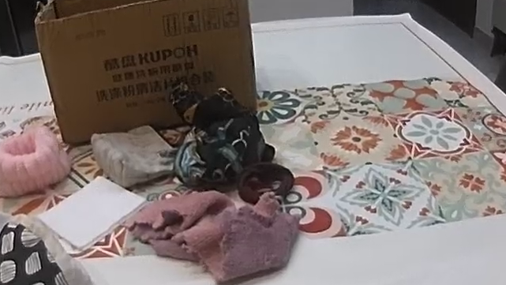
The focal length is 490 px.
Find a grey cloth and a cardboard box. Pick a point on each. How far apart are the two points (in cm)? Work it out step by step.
Grey cloth: at (138, 155), depth ~ 49.0 cm
Cardboard box: at (117, 48), depth ~ 50.1 cm
Gap across the image ~ 11.7 cm
Depth gap = 50.1 - 49.0 = 1.1 cm
Straight-line distance = sqrt(gap across the image**2 + depth gap**2) = sqrt(11.7**2 + 1.1**2) = 11.8 cm
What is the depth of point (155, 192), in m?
0.461
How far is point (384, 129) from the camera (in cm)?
51.7
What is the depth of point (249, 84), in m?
0.551
